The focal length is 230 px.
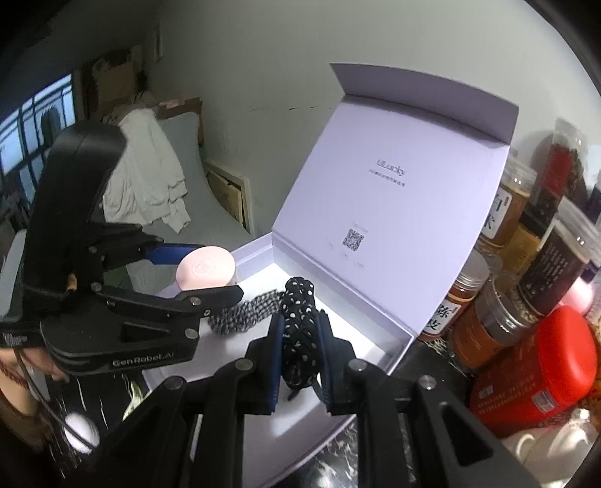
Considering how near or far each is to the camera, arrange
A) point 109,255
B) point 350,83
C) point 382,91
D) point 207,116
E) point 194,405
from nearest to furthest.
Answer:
point 194,405
point 109,255
point 382,91
point 350,83
point 207,116

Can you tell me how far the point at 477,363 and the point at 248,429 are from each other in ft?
0.87

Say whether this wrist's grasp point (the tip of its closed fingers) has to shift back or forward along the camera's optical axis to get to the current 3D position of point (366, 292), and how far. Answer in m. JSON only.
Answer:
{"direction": "forward", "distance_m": 0.102}

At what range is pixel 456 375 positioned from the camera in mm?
211

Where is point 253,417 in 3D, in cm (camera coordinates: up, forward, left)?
(-15.6, 18.7, 4.4)

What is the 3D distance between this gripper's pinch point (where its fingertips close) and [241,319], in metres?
0.14

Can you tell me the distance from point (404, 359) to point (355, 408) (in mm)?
214

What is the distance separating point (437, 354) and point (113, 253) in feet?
1.15

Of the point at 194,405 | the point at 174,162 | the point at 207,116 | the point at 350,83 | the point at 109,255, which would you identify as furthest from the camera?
the point at 207,116

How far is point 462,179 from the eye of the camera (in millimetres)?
173

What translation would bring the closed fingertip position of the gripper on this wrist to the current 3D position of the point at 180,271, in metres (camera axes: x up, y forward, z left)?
(0.027, 0.037, 0.094)

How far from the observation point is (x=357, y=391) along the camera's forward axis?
69 millimetres

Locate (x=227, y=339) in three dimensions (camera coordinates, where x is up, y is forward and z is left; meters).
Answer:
(-0.093, 0.252, 0.084)

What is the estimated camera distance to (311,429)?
180 millimetres

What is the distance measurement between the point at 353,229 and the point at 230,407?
215 millimetres

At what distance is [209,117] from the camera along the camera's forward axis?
2.629 feet

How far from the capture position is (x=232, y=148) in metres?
0.77

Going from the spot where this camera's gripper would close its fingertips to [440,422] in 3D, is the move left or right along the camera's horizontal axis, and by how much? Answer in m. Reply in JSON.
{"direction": "right", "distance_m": 0.041}

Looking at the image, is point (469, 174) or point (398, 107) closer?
point (469, 174)

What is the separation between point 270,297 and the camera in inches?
10.50

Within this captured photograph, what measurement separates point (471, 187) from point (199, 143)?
1.13m

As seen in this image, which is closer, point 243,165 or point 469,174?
point 469,174

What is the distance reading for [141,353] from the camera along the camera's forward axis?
0.08 meters

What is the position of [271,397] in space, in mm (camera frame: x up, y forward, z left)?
(-46, 68, 9)

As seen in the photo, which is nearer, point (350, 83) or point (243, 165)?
point (350, 83)

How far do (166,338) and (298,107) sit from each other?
544 mm

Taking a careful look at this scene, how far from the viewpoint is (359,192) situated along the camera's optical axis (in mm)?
239
